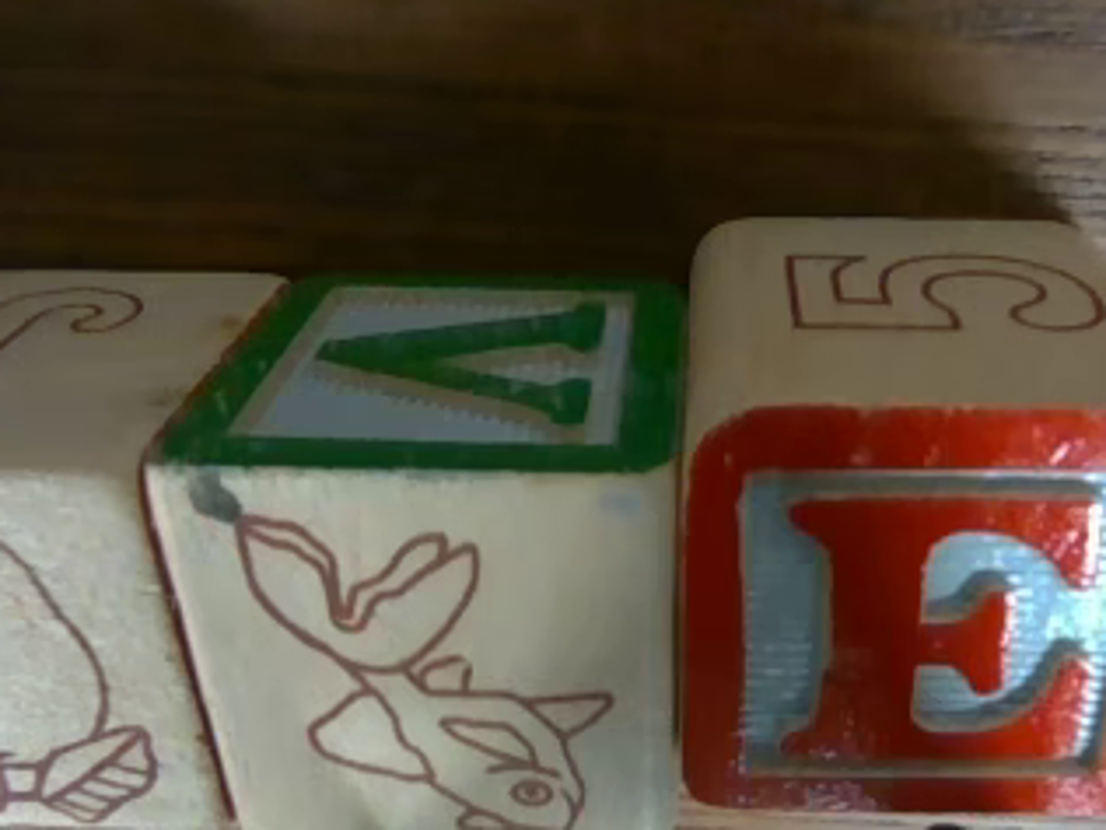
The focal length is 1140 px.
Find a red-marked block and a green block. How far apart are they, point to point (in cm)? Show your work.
Red-marked block: at (971, 443), depth ≈ 6.0 cm
Green block: at (397, 372), depth ≈ 7.2 cm
Offset across the image ≈ 3.4 cm
Depth offset = 7.2 - 6.0 = 1.2 cm
Distance = √(offset across the image² + depth offset²) = √(3.4² + 1.2²) = 3.6 cm
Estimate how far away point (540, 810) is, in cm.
7.4
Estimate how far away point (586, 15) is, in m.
0.078
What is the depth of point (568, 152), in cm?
8.3
